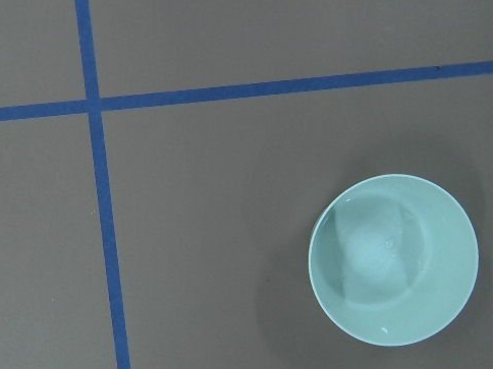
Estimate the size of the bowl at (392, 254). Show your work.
True size ~ 13.0 cm
Opposite edges: (393, 174), (393, 345)
Size in pixels = 345 - 174 = 171 px
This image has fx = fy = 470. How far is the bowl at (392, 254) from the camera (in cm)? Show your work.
Distance = focal length * true size / size in pixels = 470 * 13.0 / 171 = 35.7 cm
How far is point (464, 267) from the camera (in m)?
0.353
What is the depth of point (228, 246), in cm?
37.2
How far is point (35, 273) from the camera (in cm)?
36.7
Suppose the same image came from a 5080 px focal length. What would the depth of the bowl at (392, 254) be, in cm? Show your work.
Distance = focal length * true size / size in pixels = 5080 * 13.0 / 171 = 386.2 cm
